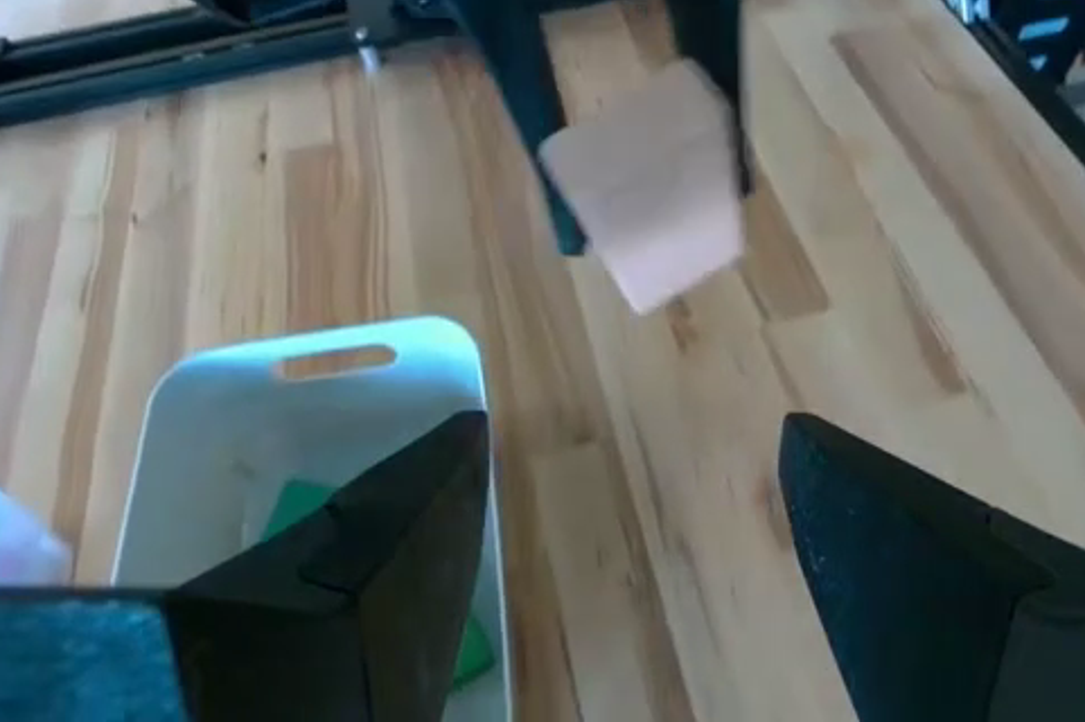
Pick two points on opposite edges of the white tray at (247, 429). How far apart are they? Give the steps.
Real size ≈ 14.1 cm
Edge pixels: (127, 505), (444, 320)
Size in the image = √((444 − 127)² + (505 − 320)²) = 367 px
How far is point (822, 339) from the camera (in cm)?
38.6
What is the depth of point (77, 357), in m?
0.416
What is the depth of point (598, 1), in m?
0.555
